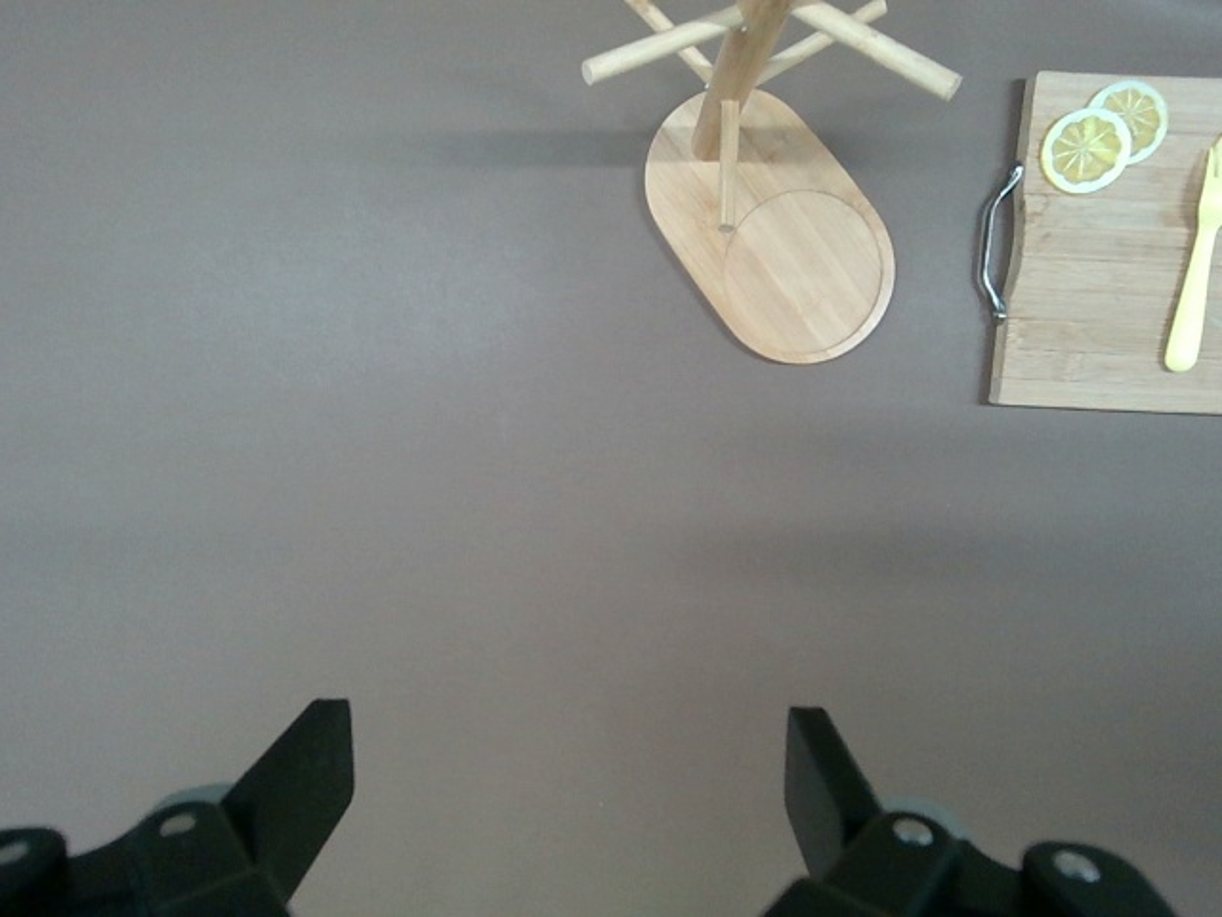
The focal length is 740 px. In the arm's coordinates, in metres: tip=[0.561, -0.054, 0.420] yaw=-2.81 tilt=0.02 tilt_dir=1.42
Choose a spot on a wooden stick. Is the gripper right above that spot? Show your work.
Wooden stick: at (923, 71)
Going straight down, the gripper lands at: (610, 487)
Gap right in the image ≈ 0.130 m
Gap up in the image ≈ 0.200 m
Image right, in the arm's axes = (cos(yaw), sin(yaw)) = (cos(-2.81), sin(-2.81)) = (-0.946, -0.326)
Image up, in the arm's axes = (-sin(yaw), cos(yaw)) = (0.326, -0.946)
Move = gap right × image right + gap up × image up = 0.130 × (-0.946, -0.326) + 0.200 × (0.326, -0.946) = (-0.058, -0.232) m
Goal = tip + move = (0.561, -0.054) + (-0.058, -0.232) = (0.503, -0.286) m
Distance to move = √((-0.058)² + (-0.232)²) = 0.239 m
Lined up (within 0.02 m)? 0.239 ≥ 0.02, so no
